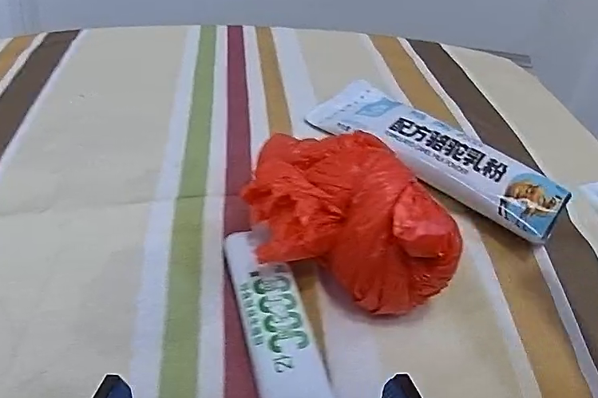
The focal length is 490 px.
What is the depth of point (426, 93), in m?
0.29
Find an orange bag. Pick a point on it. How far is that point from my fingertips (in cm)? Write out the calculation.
Where the fingertips would meet: pixel (259, 390), depth: about 13.1 cm
Orange bag: pixel (343, 202), depth: about 15.5 cm
Ahead = object depth - fingertip depth = 15.5 - 13.1 = 2.4 cm
Right of the fingertips: about 2.7 cm
Down from the fingertips: about -5.4 cm
Distance = sqrt(ahead^2 + right^2 + down^2) = sqrt(2.4^2 + 2.7^2 + (-5.4)^2) = 6.5 cm
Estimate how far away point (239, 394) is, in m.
0.15
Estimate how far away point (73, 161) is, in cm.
22.2
